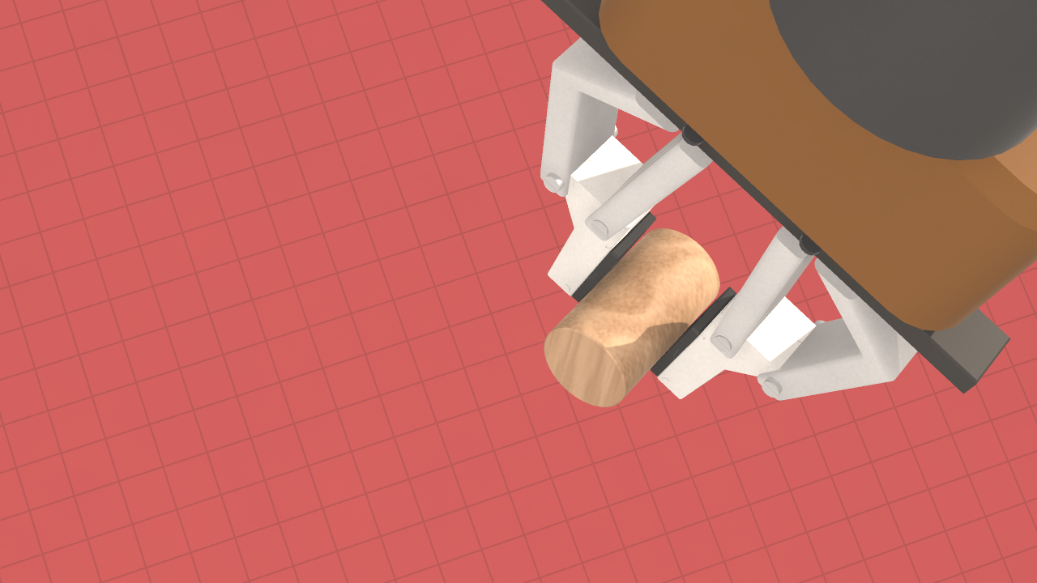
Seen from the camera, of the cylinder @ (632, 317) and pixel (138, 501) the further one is pixel (138, 501).
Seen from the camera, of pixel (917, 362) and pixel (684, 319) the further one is pixel (917, 362).
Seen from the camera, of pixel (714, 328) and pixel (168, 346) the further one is pixel (168, 346).
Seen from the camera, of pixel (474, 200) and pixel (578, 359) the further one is pixel (474, 200).
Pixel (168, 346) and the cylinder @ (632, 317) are 97.2 cm apart.
